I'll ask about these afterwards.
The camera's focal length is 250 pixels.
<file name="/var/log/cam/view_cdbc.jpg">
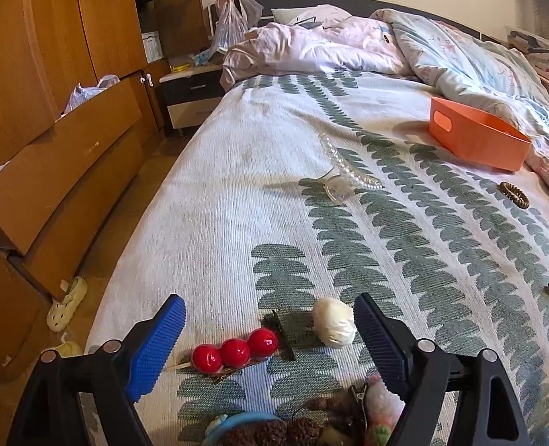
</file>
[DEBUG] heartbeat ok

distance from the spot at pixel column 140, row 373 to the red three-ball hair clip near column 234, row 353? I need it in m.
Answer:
0.079
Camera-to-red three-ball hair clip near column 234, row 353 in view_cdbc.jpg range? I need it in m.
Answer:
0.132
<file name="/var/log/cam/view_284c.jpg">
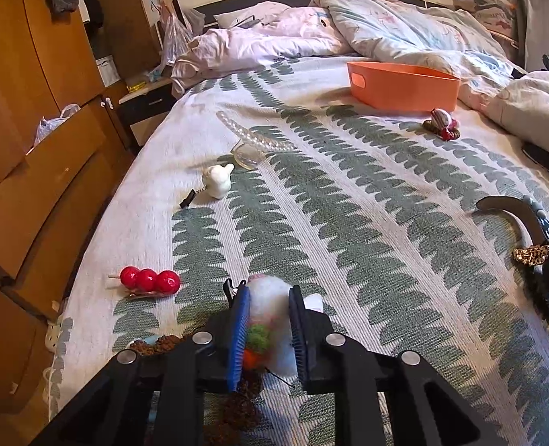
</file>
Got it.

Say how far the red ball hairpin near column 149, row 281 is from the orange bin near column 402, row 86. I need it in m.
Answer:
0.402
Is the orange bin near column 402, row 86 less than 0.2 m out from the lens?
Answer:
nope
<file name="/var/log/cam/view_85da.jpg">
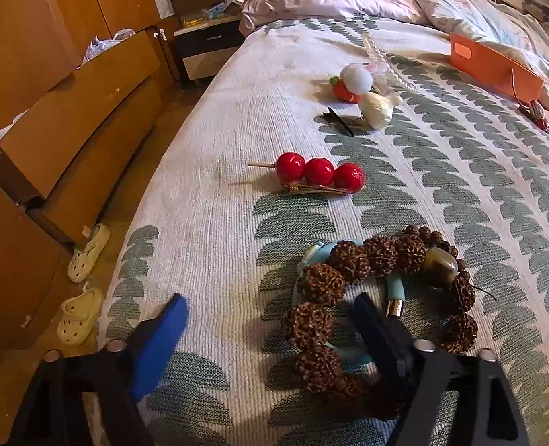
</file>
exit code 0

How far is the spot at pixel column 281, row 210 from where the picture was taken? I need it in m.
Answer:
0.150
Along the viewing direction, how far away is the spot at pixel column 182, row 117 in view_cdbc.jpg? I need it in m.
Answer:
1.403
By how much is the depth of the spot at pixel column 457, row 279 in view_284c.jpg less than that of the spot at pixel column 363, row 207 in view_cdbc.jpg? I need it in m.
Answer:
0.110
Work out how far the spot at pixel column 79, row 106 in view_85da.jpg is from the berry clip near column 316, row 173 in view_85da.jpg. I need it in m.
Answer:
0.761
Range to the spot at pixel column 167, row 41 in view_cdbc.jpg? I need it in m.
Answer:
1.285
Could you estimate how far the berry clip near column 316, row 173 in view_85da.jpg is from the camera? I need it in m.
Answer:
0.141
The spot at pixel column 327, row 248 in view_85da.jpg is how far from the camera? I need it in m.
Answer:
0.115
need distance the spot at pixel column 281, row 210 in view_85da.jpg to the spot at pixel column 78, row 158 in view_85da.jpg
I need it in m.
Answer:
0.749
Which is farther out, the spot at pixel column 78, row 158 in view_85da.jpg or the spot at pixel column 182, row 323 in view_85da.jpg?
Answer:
spot at pixel column 78, row 158 in view_85da.jpg
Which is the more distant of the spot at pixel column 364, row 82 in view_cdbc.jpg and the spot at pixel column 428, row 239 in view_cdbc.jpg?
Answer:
spot at pixel column 364, row 82 in view_cdbc.jpg
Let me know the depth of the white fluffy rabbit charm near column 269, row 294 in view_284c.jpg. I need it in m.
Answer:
0.117
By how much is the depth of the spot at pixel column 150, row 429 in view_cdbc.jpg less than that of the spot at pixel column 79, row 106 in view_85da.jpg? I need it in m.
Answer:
0.393
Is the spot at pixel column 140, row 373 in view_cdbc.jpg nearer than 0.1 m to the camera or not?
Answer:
yep
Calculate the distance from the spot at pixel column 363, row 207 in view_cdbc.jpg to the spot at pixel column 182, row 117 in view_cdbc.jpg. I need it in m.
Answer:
1.487
